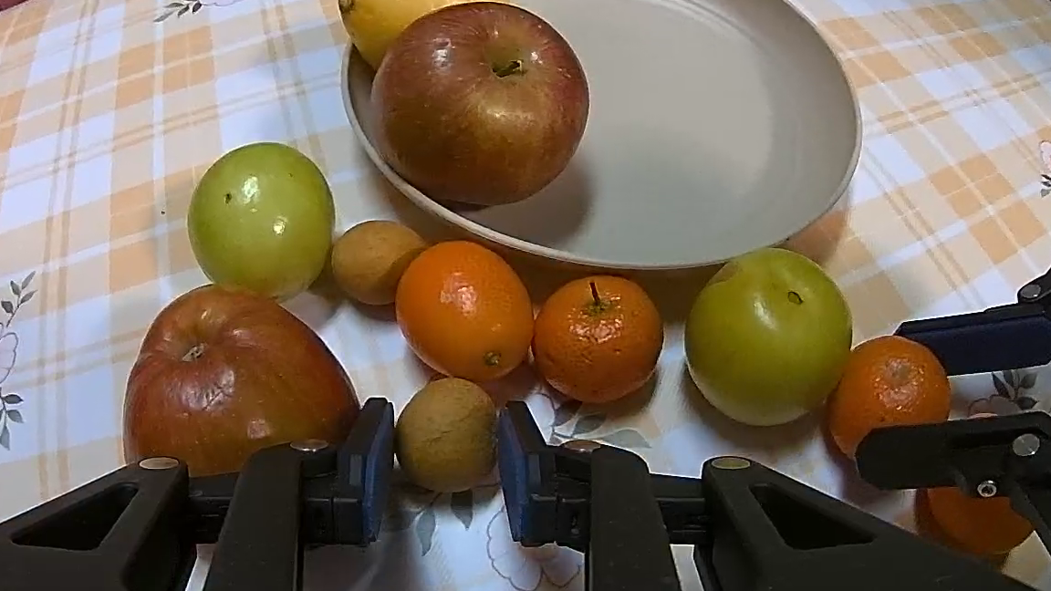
> Of the left or right border of the picture, which does the beige plate @ (747, 112) sit nearer to?
(a) right (b) left
(a) right
> Suppose a haze effect is added that grows stronger toward the bottom of the picture; which of the red apple or the stemmed tangerine @ (598, 337) looks hazier?
(a) the stemmed tangerine (b) the red apple
(a) the stemmed tangerine
